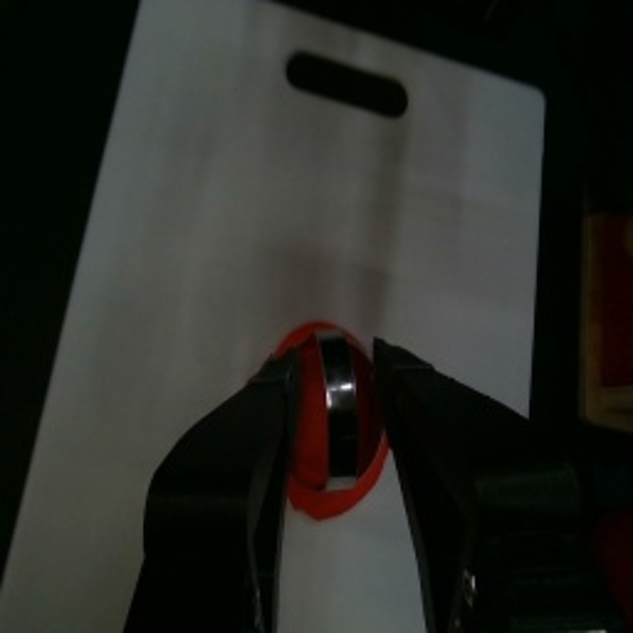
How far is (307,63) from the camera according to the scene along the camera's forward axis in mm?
257

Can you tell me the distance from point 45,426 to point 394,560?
203 mm

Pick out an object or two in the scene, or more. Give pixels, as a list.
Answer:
- cutter [339, 406]

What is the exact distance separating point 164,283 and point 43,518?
113 mm

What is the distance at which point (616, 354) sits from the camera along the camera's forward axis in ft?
0.755

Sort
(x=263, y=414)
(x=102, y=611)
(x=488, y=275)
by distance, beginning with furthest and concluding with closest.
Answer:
(x=488, y=275) > (x=102, y=611) > (x=263, y=414)

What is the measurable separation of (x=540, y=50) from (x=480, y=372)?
0.186 m

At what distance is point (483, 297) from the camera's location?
250 millimetres

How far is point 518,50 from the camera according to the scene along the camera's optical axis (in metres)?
0.278

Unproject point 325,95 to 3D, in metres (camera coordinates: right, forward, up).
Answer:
(0.006, 0.255, 0.110)

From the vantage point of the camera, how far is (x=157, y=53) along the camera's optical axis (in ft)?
0.806

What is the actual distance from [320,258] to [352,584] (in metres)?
0.144

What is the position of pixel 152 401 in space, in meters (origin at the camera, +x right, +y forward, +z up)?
(-0.093, 0.218, -0.036)

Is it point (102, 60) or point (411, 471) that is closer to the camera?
point (411, 471)

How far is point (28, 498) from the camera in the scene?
20.5 centimetres

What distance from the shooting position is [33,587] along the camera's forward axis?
0.200 meters

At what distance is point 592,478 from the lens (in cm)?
24.2
